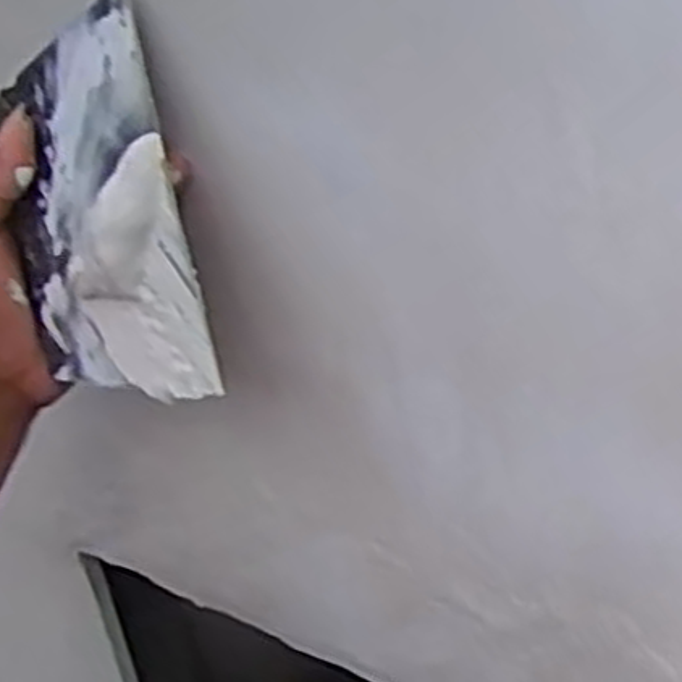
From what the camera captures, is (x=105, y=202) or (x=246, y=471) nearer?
(x=105, y=202)

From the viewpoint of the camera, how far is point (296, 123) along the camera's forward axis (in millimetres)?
427

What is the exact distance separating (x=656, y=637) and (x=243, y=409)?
22.2cm

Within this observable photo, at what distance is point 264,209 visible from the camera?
46.7cm

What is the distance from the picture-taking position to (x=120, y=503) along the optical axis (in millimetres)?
651

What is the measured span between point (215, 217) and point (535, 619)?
0.721ft

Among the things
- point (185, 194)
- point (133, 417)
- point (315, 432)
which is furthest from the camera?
point (133, 417)

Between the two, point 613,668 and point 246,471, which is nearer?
point 613,668

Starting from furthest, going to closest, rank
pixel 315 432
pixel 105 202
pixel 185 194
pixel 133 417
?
pixel 133 417 > pixel 315 432 > pixel 185 194 > pixel 105 202

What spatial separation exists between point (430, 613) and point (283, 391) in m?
0.125

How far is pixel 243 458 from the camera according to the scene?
0.575m

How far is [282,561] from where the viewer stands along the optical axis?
58.4cm

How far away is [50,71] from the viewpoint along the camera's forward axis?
0.443 meters

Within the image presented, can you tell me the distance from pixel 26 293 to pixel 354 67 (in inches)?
7.05

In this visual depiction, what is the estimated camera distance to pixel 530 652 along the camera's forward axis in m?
0.511

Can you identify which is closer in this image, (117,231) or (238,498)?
(117,231)

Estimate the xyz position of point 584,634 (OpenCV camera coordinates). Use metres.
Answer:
(0.104, 0.126, 0.481)

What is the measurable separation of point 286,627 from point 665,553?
0.253 m

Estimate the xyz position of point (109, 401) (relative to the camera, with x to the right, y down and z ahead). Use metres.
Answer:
(-0.120, 0.032, 0.605)

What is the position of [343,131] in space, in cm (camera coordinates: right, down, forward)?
(0.1, -7.5, 42.0)

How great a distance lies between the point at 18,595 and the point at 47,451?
0.521ft

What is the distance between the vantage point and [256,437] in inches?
22.20

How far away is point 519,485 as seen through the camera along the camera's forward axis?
0.470 m
